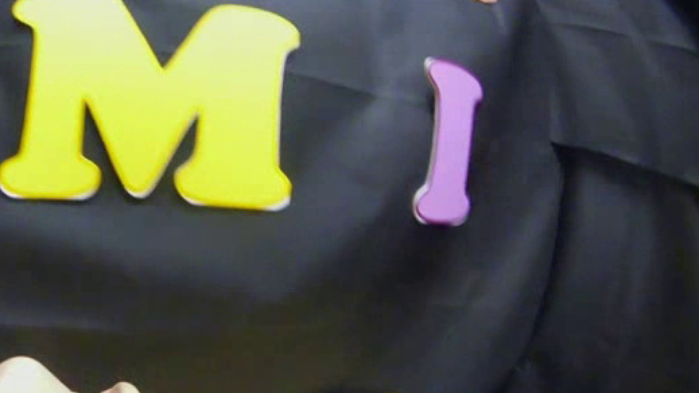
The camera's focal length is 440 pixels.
Tell me the distance from the viewpoint to the surface at (96, 349).
A. 39.4 cm
B. 23.4 cm
C. 13.9 cm
D. 66.4 cm
-> A
Please tell me whether the surface at (352, 244) or the surface at (55, 136) is farther from the camera.
A. the surface at (55, 136)
B. the surface at (352, 244)
-> B
The surface at (100, 35) is it farther from camera than the surface at (477, 318)?
A. No
B. Yes
-> A
How far are the surface at (96, 349) and the surface at (173, 11) from each other?
A. 21.8 cm
B. 103.9 cm
C. 227.1 cm
D. 47.5 cm
-> D
Where along the depth axis is the surface at (173, 11), counting from the camera?
A. 72.4 cm
B. 118.1 cm
C. 44.4 cm
-> C
